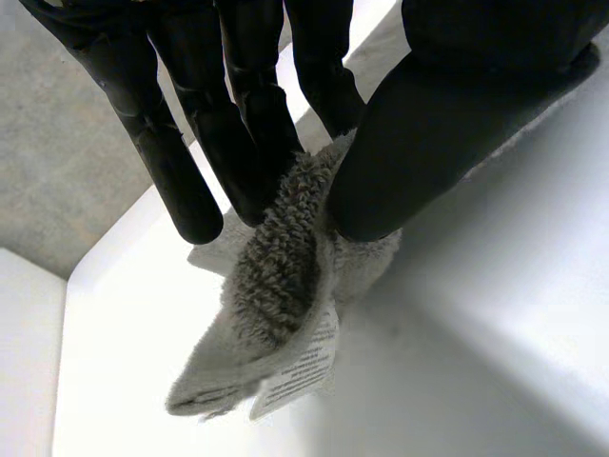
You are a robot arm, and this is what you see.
Question: Compute the depth of the point at (284, 29) in camera coordinates. [metres]
Answer: around 0.711 m

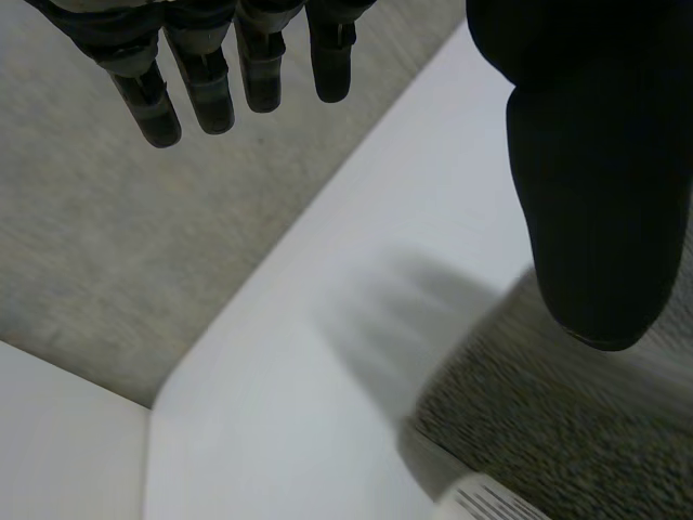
Question: Compute the depth of the point at (276, 231) in camera coordinates. [metres]
Answer: around 0.557 m

